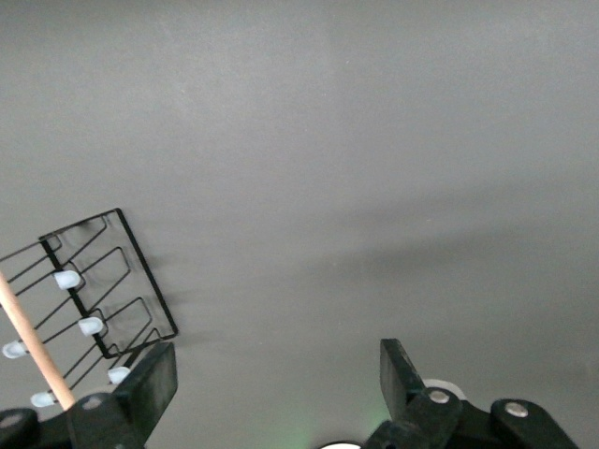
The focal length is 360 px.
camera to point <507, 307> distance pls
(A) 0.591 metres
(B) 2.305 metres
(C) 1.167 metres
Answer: (A)
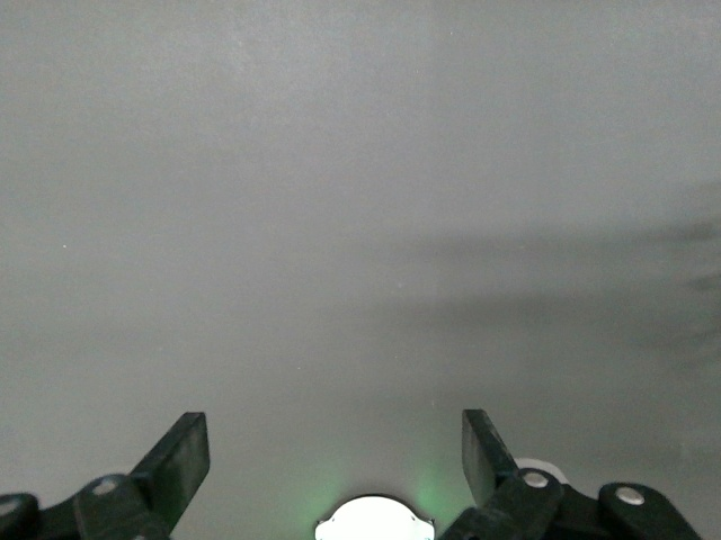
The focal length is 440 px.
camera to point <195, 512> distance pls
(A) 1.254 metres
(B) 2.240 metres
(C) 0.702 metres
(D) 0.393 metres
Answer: (C)
